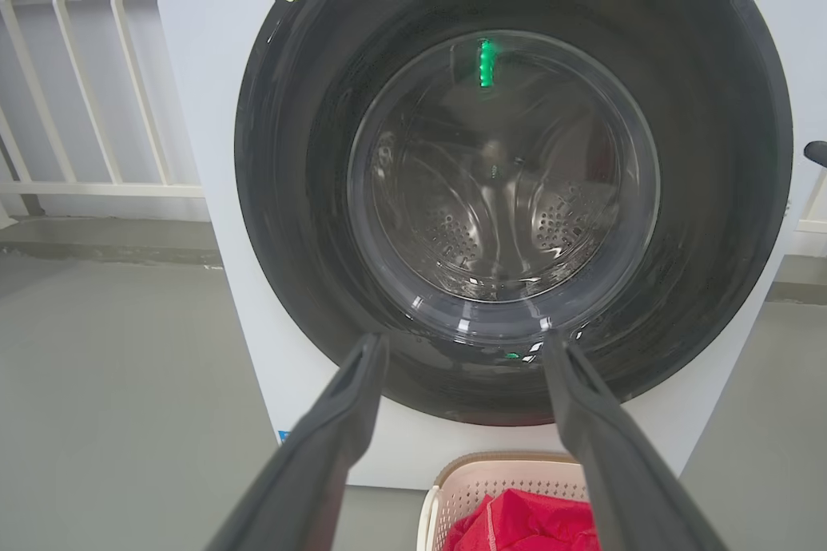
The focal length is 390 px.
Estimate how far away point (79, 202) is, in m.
1.300
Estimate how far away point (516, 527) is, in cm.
43.4
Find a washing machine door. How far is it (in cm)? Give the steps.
Position in the image: (289, 240)
Edge pixels: (242, 213), (784, 213)
Apparent size = 784 − 242 = 542 px
Physical size ≈ 47.3 cm
Depth = focal length × physical size ÷ apparent size = 390 × 47.3 ÷ 542 = 34.0 cm
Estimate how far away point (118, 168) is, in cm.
117.7
